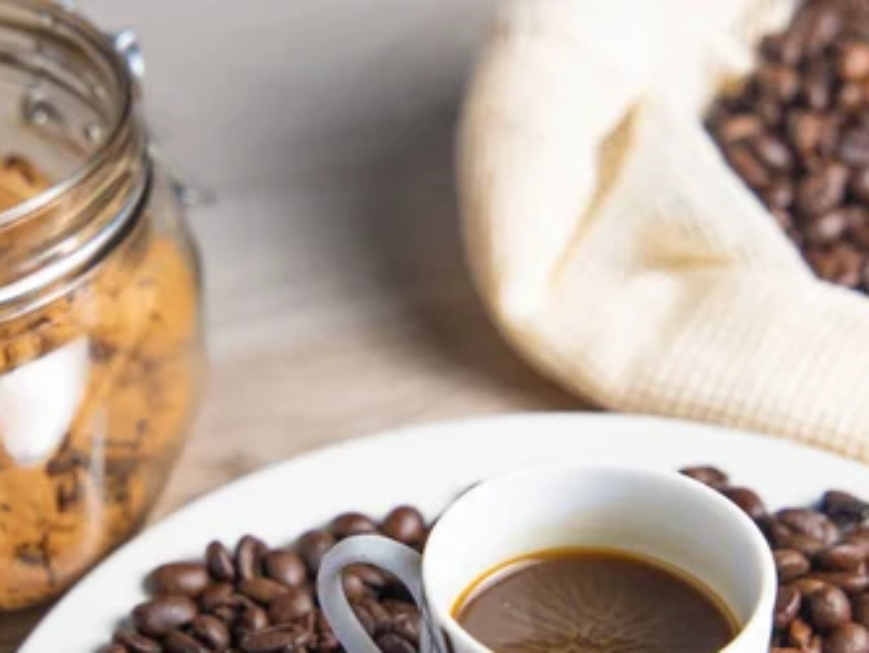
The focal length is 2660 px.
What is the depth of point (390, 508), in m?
0.559
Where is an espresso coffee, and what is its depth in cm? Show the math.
Location: (596, 615)
Endpoints: (457, 604), (734, 625)
Apparent size = √((734 - 457)² + (625 - 604)²) = 278 px
Actual size ≈ 4.9 cm
Distance = focal length · actual size / apparent size = 2660 · 4.9 / 278 = 46.9 cm
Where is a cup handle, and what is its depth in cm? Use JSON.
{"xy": [356, 628], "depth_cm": 46.6}
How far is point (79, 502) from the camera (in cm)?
54.5
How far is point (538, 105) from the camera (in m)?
0.637
